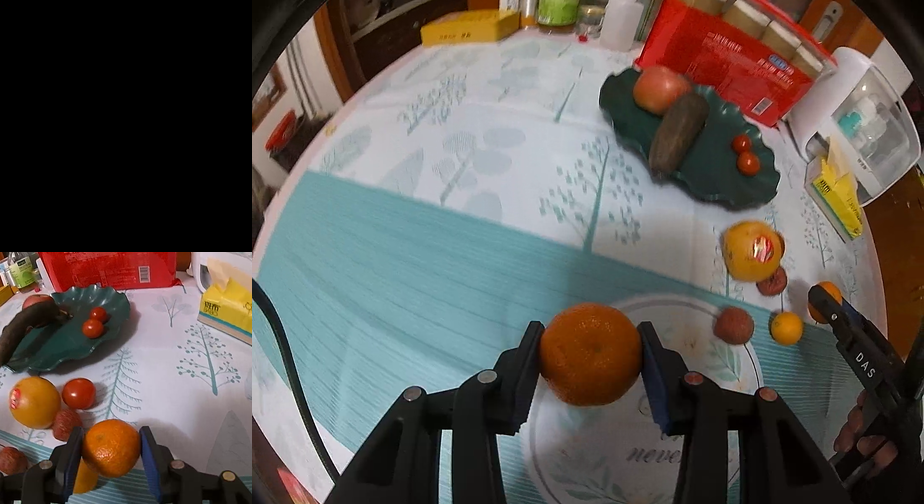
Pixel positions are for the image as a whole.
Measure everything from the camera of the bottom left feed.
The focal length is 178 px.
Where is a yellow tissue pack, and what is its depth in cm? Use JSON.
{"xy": [240, 315], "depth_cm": 18.8}
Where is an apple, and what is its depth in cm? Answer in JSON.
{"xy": [33, 300], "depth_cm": 26.6}
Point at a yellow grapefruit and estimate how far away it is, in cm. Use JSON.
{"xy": [35, 403], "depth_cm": 14.9}
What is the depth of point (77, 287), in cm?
33.9
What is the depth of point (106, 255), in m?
0.279
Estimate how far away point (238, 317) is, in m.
0.192
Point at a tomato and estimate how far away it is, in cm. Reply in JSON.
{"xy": [78, 393], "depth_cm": 17.2}
